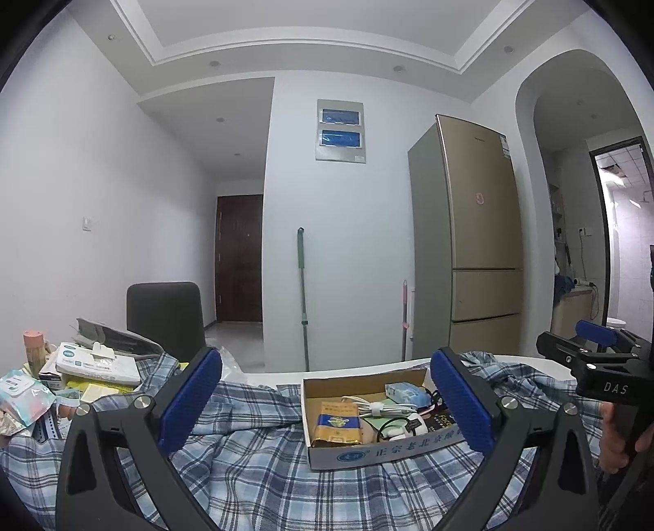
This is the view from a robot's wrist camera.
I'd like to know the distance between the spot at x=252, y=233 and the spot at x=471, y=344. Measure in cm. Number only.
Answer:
369
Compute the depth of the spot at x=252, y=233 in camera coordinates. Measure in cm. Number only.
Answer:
403
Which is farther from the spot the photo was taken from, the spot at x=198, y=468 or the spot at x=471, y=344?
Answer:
spot at x=471, y=344
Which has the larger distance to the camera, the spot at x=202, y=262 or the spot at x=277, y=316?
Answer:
spot at x=202, y=262
